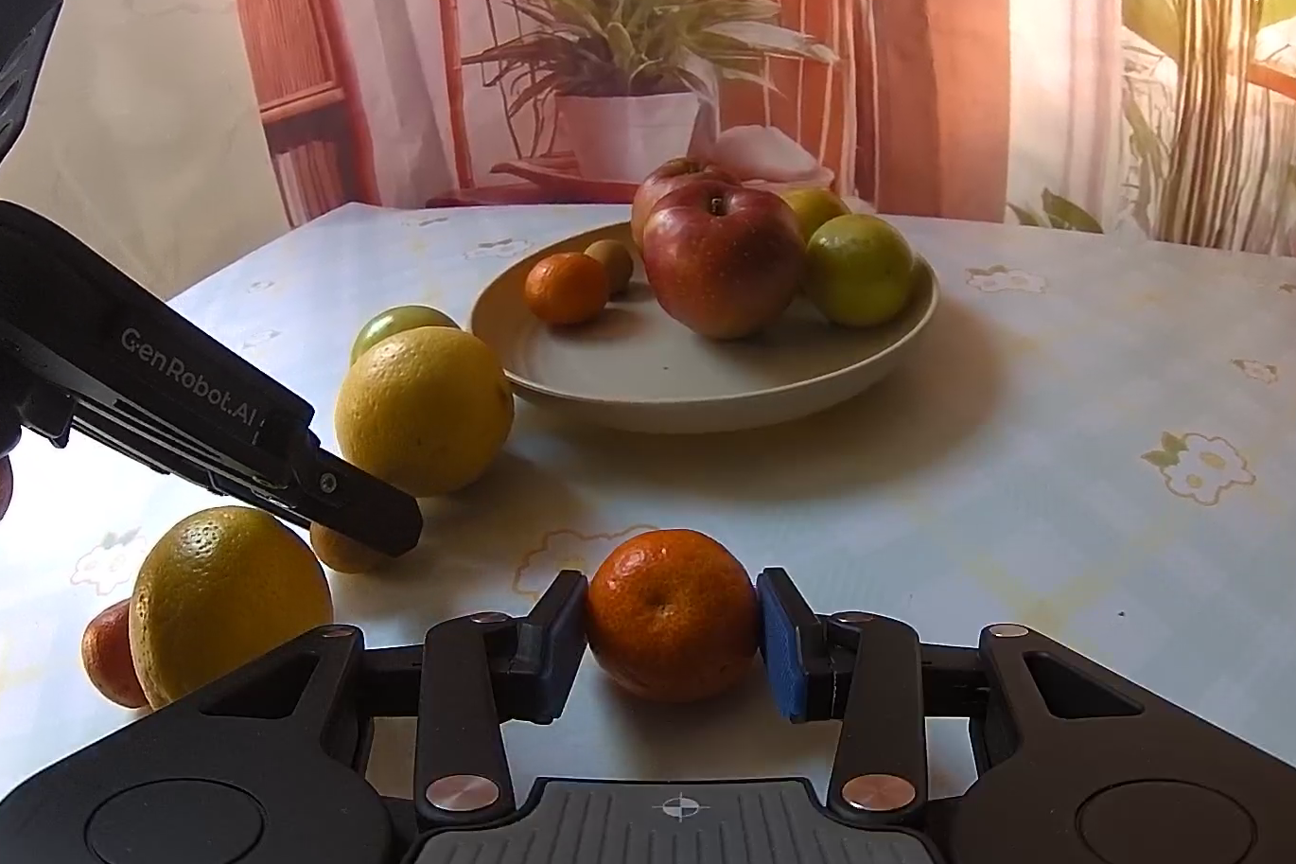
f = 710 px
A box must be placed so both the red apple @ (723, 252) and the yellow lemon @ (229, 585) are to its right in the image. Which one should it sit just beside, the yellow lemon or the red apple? the yellow lemon
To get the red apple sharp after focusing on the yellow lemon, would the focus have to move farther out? yes
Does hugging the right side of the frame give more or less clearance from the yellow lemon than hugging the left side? more
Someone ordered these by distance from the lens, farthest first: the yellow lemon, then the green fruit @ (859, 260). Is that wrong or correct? wrong
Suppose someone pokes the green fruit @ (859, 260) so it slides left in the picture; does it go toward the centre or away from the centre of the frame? toward the centre
